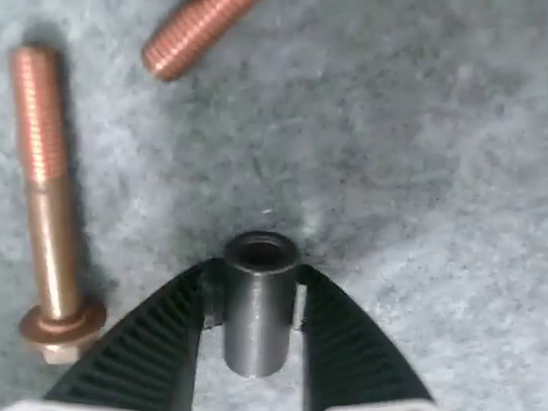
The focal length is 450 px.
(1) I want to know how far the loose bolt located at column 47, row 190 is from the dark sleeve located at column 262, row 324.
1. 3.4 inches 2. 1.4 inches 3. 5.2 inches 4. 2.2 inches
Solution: 4
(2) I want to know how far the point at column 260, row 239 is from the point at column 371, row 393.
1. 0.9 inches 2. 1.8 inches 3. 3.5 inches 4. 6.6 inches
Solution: 2
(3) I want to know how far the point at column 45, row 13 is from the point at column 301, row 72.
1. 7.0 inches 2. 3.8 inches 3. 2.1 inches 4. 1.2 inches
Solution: 3
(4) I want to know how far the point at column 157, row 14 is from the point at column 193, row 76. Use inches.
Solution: 0.5 inches.
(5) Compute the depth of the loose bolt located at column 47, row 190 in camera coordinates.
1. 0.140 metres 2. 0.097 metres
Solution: 2
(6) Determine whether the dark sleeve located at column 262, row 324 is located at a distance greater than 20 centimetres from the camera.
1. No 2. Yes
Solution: 1
